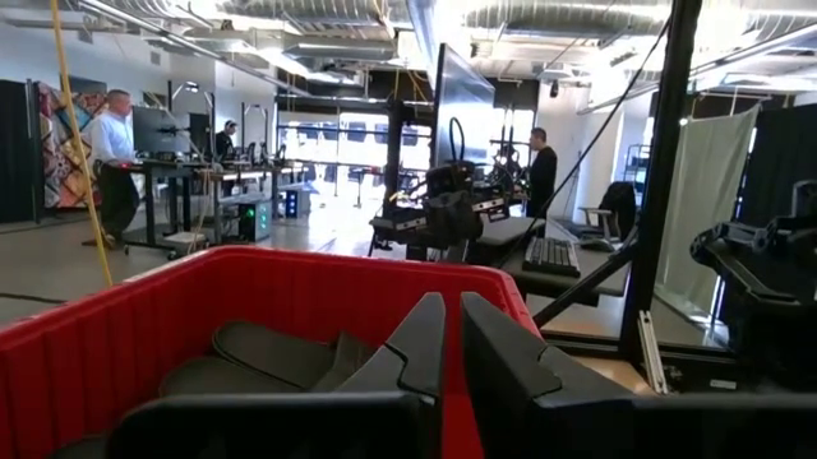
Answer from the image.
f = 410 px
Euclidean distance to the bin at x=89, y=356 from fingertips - 41.9cm
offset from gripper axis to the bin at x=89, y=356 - left by 30.9cm, down by 18.0cm
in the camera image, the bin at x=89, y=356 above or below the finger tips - below
